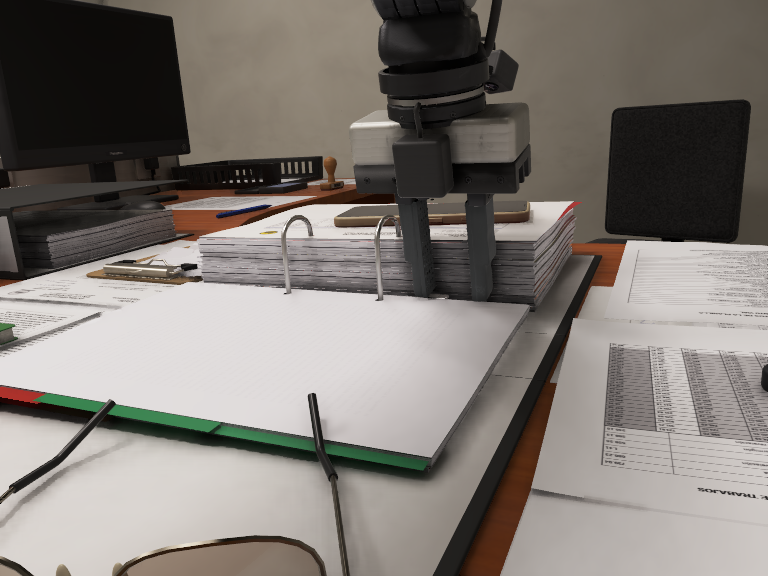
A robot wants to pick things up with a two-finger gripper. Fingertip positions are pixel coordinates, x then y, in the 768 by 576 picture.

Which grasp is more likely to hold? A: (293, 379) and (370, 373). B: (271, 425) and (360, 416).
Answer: B

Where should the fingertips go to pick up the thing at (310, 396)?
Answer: [[285, 428], [345, 419]]

